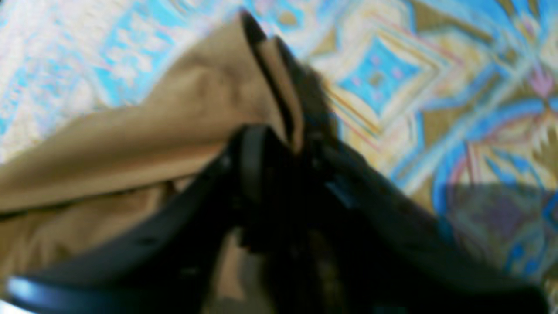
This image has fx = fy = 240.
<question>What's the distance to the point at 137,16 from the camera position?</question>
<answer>It's 207 mm away.</answer>
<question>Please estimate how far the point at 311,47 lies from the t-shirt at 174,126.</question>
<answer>About 88 mm apart.</answer>
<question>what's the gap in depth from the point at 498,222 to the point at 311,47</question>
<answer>Depth difference is 45 mm.</answer>
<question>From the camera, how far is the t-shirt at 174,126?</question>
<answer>132 mm.</answer>
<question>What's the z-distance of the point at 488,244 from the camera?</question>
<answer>89 mm, roughly.</answer>
